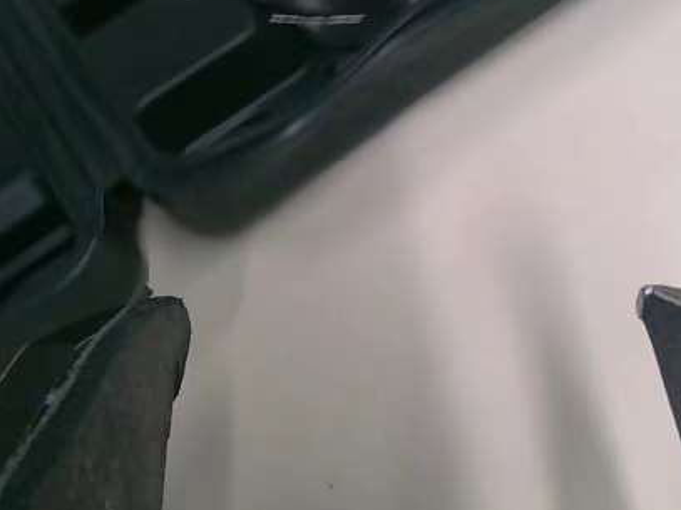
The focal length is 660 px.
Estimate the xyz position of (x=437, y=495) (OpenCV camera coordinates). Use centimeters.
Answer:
(2.1, 5.3, 14.4)

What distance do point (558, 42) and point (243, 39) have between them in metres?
0.092

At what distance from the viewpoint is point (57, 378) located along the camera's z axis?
0.068 meters

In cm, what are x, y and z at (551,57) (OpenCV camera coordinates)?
(6.1, -5.7, 18.8)

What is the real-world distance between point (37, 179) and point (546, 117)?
0.448 ft

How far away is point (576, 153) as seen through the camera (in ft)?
0.568

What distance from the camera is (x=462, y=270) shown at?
0.165m

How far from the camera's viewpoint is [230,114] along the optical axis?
0.578 ft

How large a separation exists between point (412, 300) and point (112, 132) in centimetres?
8.2

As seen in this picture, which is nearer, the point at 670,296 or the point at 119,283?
the point at 670,296

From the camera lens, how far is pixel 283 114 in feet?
0.531

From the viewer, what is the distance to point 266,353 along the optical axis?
165 mm

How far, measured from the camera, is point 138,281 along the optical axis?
0.168m

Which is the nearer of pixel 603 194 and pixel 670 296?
pixel 670 296

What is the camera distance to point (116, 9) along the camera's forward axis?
193 mm

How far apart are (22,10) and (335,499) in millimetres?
152

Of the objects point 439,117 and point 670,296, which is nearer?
point 670,296

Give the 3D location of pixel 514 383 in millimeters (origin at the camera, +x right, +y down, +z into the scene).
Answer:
(40, 30, 151)

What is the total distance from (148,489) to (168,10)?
0.133 metres

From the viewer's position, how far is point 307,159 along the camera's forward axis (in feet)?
0.567
